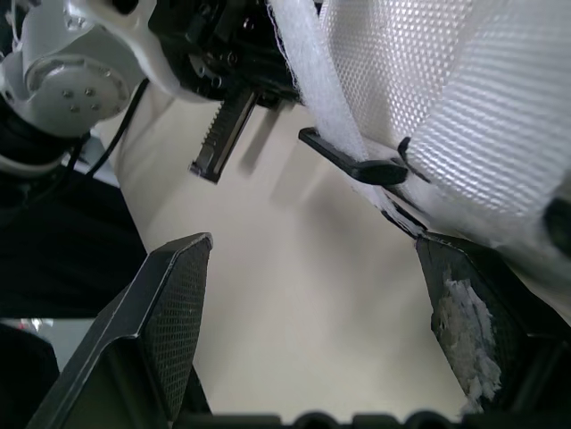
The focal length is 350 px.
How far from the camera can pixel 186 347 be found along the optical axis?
0.251ft

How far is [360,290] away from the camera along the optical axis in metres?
0.15

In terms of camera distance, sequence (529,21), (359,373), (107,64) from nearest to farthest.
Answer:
(529,21) → (359,373) → (107,64)

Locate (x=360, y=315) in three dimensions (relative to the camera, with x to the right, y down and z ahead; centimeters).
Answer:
(3.0, 4.0, 14.5)

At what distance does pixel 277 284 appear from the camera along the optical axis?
17.9 centimetres

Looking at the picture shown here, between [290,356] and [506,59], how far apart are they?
142mm

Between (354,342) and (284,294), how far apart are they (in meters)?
0.04

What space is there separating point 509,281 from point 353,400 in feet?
0.31

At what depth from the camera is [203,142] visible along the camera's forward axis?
0.16m

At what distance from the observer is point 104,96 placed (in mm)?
203

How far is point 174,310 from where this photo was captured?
71 mm

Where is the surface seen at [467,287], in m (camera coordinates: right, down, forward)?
(0.037, 0.014, 0.071)

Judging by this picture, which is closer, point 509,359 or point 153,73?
point 509,359

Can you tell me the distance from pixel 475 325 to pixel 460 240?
20mm

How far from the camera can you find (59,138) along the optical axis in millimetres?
229

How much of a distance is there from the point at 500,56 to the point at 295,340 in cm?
13.7

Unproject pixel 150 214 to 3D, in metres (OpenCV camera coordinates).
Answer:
(-0.110, -0.003, 0.277)

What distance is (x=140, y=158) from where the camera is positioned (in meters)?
0.31

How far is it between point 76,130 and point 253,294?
0.520 feet

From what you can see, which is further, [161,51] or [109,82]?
[109,82]

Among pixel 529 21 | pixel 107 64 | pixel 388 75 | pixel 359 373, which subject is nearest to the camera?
pixel 529 21

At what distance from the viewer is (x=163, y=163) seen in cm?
28.2
